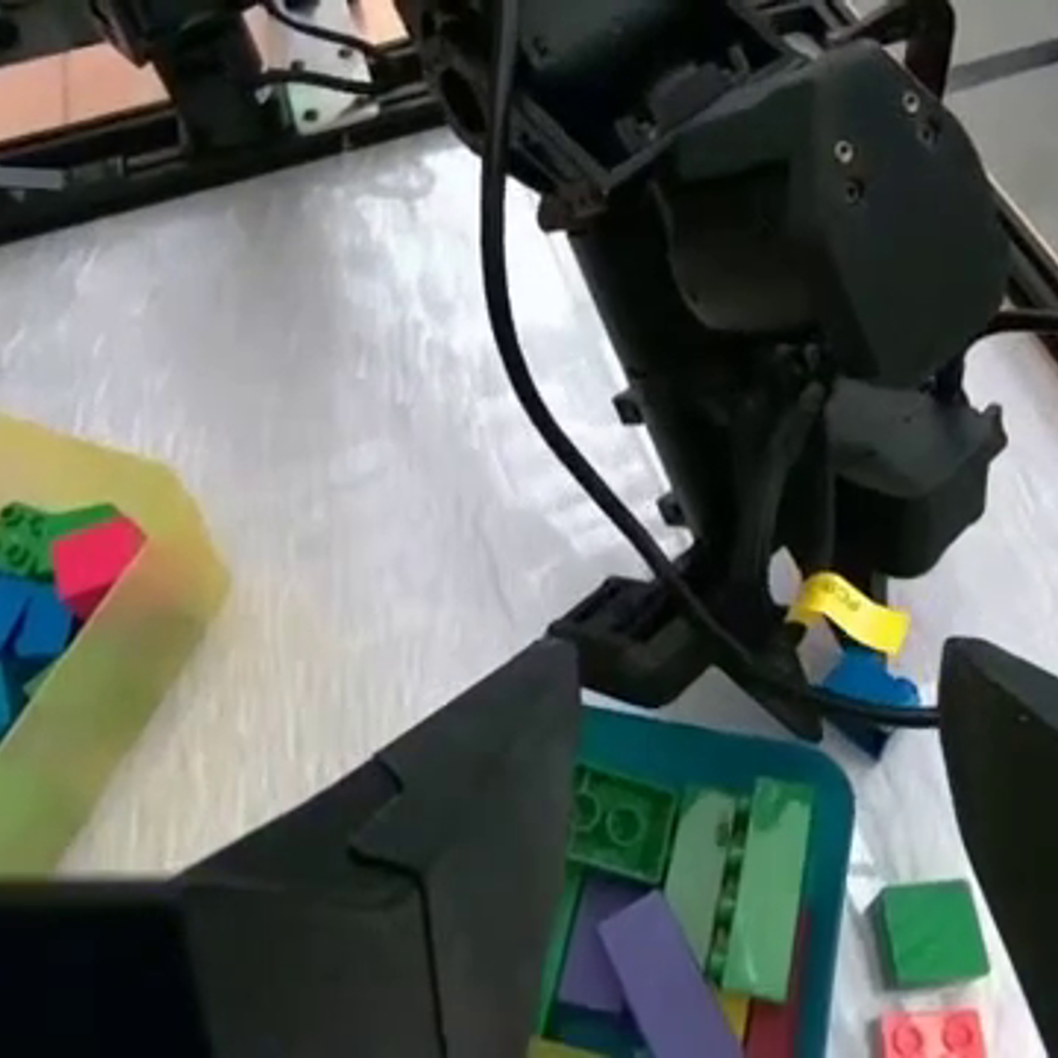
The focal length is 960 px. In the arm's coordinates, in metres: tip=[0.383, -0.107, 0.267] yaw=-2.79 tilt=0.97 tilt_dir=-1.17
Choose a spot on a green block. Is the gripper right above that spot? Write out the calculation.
Green block: pixel (924, 933)
Spot straight below the gripper: (739, 1006)
Error right in the image ≈ 0.062 m
Error up in the image ≈ 0.023 m
Image right, in the arm's axes = (cos(yaw), sin(yaw)) = (cos(-2.79), sin(-2.79)) = (-0.939, -0.344)
Image up, in the arm's axes = (-sin(yaw), cos(yaw)) = (0.344, -0.939)
Move = error right · image right + error up · image up = 0.062 · (-0.939, -0.344) + 0.023 · (0.344, -0.939) = (-0.050, -0.043) m
Goal = tip + move = (0.383, -0.107) + (-0.050, -0.043) = (0.333, -0.150) m
Length of the move = √((-0.050)² + (-0.043)²) = 0.066 m
Lined up (within 0.02 m)? 0.066 ≥ 0.02, so no
